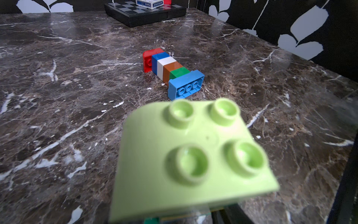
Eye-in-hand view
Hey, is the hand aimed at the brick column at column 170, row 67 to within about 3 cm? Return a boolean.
False
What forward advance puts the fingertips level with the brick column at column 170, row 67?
163 mm.
